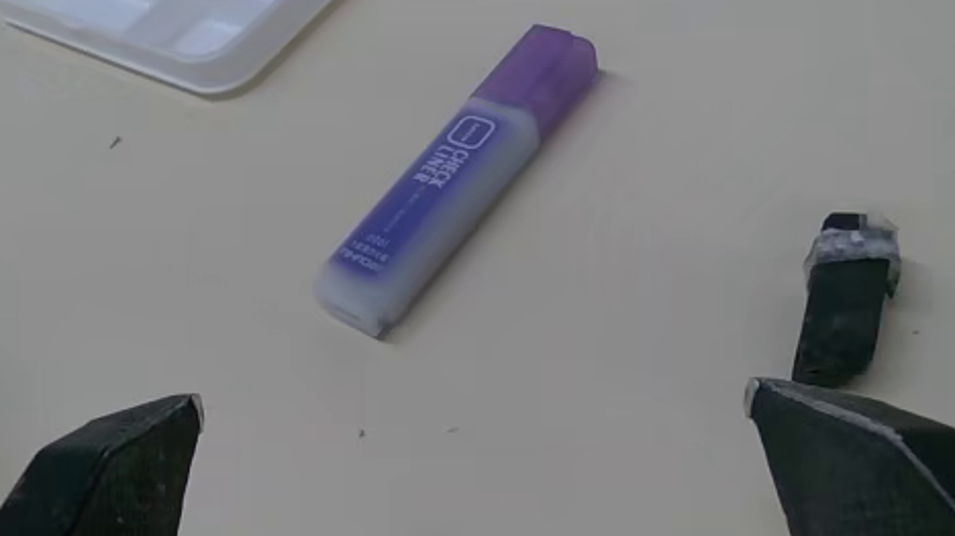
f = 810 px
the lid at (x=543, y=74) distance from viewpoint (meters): 0.247
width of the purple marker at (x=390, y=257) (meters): 0.024
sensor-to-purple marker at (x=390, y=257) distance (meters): 0.216
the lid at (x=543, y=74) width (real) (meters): 0.026
